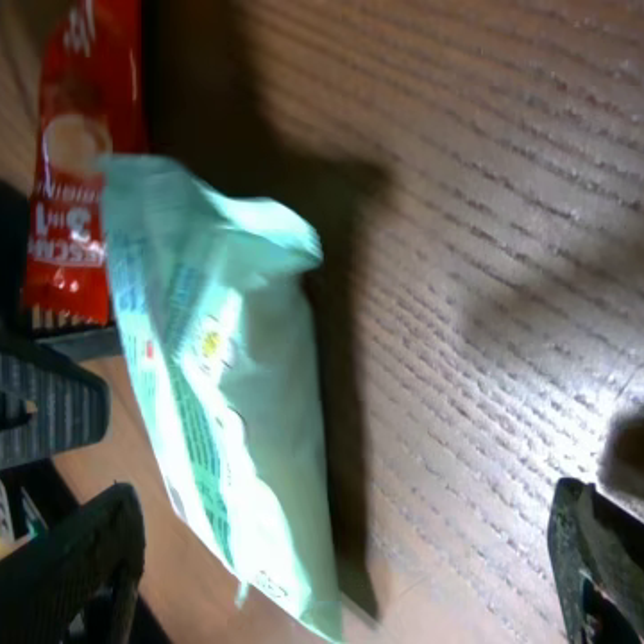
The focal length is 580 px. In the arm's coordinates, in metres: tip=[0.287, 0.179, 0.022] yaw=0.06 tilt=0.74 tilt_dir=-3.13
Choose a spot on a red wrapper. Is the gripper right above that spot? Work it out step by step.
Red wrapper: at (88, 79)
Where the gripper would land: (459, 436)
Error right in the picture ≈ -0.114 m
Error up in the picture ≈ 0.068 m
Picture right, in the arm's axes = (cos(yaw), sin(yaw)) = (cos(0.06), sin(0.06)) = (0.998, 0.060)
Picture up, in the arm's axes = (-sin(yaw), cos(yaw)) = (-0.060, 0.998)
Move = error right * picture right + error up * picture up = -0.114 * (0.998, 0.060) + 0.068 * (-0.060, 0.998) = (-0.118, 0.061) m
Goal = tip + move = (0.287, 0.179) + (-0.118, 0.061) = (0.169, 0.240) m
Length of the move = sqrt((-0.118)^2 + 0.061^2) = 0.133 m
Lined up (within 0.02 m)? 0.133 >= 0.02, so no
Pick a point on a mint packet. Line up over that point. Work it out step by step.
Mint packet: at (211, 253)
Where the gripper would land: (459, 436)
Error right in the picture ≈ -0.050 m
Error up in the picture ≈ 0.034 m
Picture right, in the arm's axes = (cos(yaw), sin(yaw)) = (cos(0.06), sin(0.06)) = (0.998, 0.060)
Picture up, in the arm's axes = (-sin(yaw), cos(yaw)) = (-0.060, 0.998)
Move = error right * picture right + error up * picture up = -0.050 * (0.998, 0.060) + 0.034 * (-0.060, 0.998) = (-0.052, 0.031) m
Goal = tip + move = (0.287, 0.179) + (-0.052, 0.031) = (0.235, 0.210) m
Length of the move = sqrt((-0.052)^2 + 0.031^2) = 0.061 m
Lined up before the move (within 0.02 m)? 0.061 >= 0.02, so no
